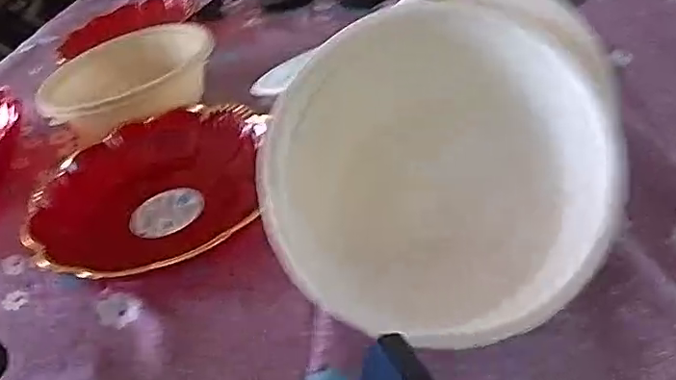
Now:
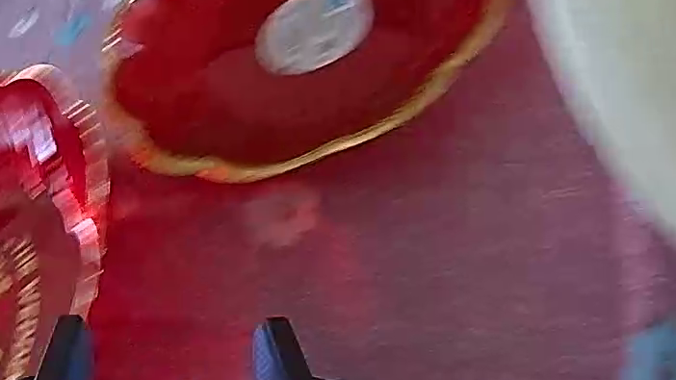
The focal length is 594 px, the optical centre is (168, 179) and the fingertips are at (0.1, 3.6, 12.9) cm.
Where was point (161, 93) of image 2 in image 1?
[58, 231]
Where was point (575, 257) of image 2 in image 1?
[288, 331]
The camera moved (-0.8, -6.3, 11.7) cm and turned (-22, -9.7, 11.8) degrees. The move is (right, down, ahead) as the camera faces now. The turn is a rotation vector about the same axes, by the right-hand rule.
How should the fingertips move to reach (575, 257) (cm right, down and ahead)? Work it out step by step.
Match in image 1: (288, 331)
Lens distortion: large, but it mostly cancels out here
Without the rotation = (288, 331) rotated by (22, 9.7, -11.8) degrees = (401, 63)
Parallax in y = 63 - 257 = -194 px
Pixels from centre = 63 - 179 = -116 px
Depth = (focal length * move down - pixels from centre * move ahead) / parallax = (594 * (-6.3) - (-116) * 11.7) / (-194) = (-3742.2 - (-1357.2)) / (-194) = -2385 / (-194) = 12.3 cm
Right of the camera ~ 10.3 cm
Down from the camera ~ 2.0 cm
From the fingertips = (right, down, depth) - fingertips = (10.3, 2.0, 12.3) - (0.1, 3.6, 12.9) = (10.2, -1.6, -0.6) cm
Between the fingers? no
